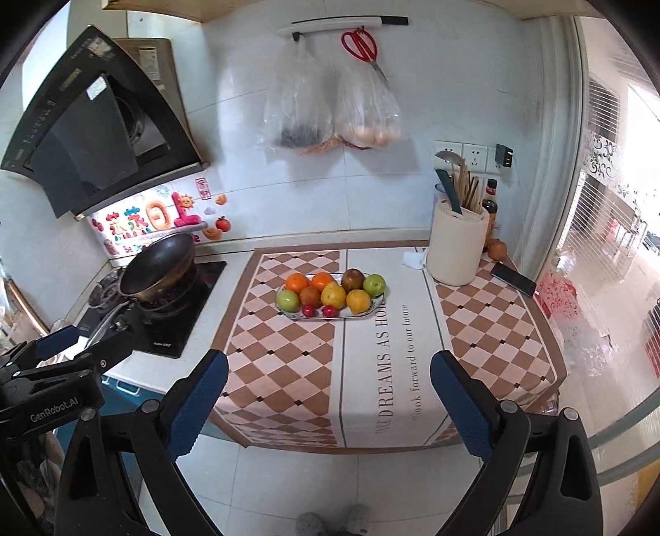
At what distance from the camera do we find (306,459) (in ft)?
3.207

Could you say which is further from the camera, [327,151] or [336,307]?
[327,151]

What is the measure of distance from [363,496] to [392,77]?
1518 millimetres

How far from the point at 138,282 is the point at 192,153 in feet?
1.514

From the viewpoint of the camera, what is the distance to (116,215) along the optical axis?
80.9 cm

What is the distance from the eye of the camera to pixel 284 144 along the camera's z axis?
540mm

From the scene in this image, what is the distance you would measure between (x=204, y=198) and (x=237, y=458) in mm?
1196

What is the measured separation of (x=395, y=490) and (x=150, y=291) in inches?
48.19

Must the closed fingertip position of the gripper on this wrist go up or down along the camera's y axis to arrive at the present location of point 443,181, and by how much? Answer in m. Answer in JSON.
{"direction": "up", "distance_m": 0.274}

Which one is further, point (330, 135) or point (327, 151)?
point (327, 151)

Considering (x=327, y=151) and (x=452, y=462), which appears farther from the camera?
(x=452, y=462)

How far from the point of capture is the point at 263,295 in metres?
0.714

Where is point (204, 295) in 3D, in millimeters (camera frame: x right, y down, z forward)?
(-390, 51, 735)

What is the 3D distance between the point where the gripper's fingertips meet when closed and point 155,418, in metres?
0.091

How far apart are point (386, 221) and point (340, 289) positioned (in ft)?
1.102

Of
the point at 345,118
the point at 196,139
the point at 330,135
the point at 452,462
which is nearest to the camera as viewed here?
the point at 345,118

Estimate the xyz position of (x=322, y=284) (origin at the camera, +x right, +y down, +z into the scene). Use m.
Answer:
(-0.014, 0.012, 0.646)

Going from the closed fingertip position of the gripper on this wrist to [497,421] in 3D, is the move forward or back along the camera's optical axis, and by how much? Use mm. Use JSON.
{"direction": "back", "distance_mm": 68}

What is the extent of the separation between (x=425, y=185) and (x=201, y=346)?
0.791m

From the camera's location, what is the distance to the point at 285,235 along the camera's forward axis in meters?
0.861

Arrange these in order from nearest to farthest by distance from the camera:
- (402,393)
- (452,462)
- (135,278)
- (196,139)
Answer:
(402,393) → (196,139) → (135,278) → (452,462)

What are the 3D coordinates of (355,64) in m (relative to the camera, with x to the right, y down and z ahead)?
(0.065, -0.511, 0.439)

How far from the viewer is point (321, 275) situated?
26.11 inches

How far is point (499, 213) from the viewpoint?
28.50 inches

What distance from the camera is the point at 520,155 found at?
1.866 feet

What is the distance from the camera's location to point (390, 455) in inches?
37.42

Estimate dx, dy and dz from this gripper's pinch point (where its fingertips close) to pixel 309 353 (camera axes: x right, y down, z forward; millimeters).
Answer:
(-44, 128, 426)
